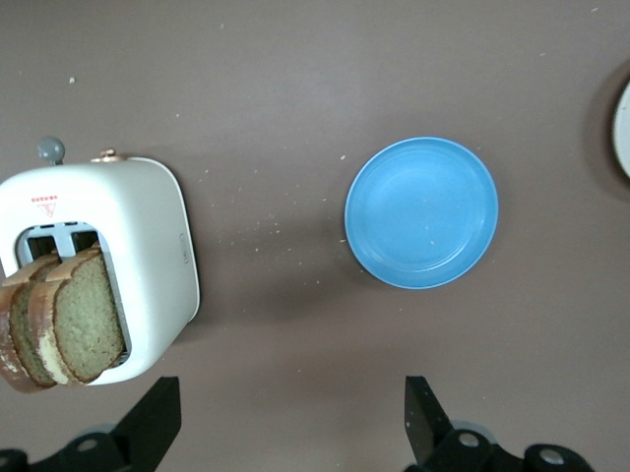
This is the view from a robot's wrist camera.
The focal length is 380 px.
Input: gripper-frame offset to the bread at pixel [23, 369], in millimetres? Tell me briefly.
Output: Shift 226 millimetres left, 53 millimetres down and 134 millimetres forward.
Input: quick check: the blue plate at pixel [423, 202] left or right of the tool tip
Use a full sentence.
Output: In this image, the blue plate at pixel [423, 202] sits on the gripper's right.
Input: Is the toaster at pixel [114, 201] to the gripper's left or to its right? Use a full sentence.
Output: From the hand's current position, the toaster at pixel [114, 201] is to the left.
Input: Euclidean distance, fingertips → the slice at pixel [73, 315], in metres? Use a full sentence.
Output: From the end effector fingertips to the slice at pixel [73, 315] it is 0.250 metres.
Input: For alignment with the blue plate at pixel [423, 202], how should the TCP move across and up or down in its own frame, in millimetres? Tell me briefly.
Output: Move 150 millimetres right and 83 millimetres up.
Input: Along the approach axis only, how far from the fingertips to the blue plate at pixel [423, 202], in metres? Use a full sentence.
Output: Along the gripper's pointing direction, the blue plate at pixel [423, 202] lies ahead of the fingertips by 0.350 metres.
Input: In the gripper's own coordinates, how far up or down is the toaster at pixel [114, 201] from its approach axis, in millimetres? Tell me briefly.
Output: It's 82 millimetres up.
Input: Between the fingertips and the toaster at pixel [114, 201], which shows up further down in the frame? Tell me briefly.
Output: In the frame, the fingertips appear further down.
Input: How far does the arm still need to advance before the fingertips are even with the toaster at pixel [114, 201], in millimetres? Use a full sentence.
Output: Along the gripper's pointing direction, the toaster at pixel [114, 201] lies ahead of the fingertips by 192 millimetres.
